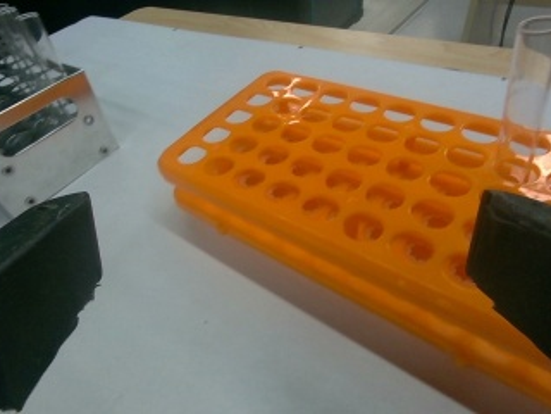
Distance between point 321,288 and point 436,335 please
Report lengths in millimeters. 63 millimeters
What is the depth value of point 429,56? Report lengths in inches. 16.2 inches
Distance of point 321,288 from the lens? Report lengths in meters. 0.207 meters
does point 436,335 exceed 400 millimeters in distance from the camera no
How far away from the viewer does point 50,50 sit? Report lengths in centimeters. 26.5 centimeters
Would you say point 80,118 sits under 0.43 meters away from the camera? yes
